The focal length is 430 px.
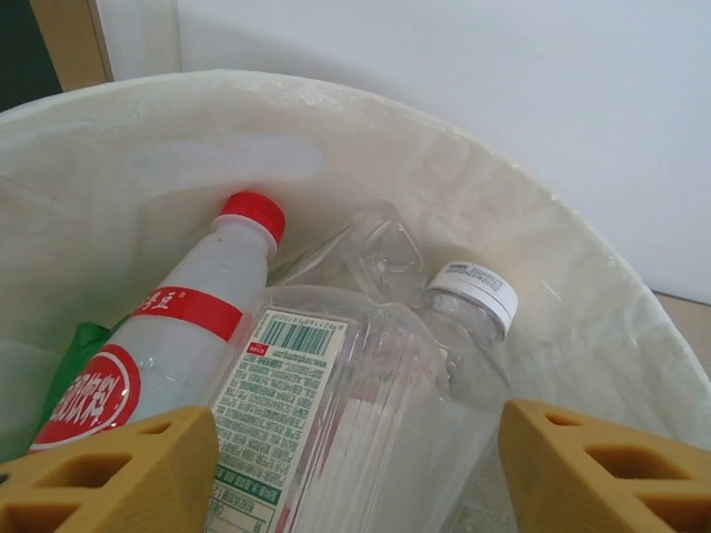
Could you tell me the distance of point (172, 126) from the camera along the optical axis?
0.491 feet

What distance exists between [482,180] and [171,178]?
0.123m

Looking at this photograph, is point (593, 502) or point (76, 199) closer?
point (593, 502)

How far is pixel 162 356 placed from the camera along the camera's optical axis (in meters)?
0.133

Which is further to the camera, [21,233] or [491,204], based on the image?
[491,204]

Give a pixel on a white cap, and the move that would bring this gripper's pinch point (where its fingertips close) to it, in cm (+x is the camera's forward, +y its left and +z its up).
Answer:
(481,285), offset (8.4, -5.3, 2.5)

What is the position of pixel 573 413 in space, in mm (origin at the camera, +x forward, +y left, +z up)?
(80, -42, -28)

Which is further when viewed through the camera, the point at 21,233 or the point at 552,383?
the point at 552,383

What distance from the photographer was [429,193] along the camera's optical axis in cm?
18.7

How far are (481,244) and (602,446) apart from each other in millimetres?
127

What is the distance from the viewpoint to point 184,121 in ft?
0.497

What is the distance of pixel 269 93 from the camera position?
0.518ft

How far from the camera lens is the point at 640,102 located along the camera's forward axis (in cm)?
35.5

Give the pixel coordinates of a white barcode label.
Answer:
(283,389)

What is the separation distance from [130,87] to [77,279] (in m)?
0.080

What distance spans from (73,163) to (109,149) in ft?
0.037

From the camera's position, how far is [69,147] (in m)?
0.130

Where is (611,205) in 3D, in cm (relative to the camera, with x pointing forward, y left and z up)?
(46.6, -28.3, 6.3)

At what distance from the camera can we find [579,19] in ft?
0.998
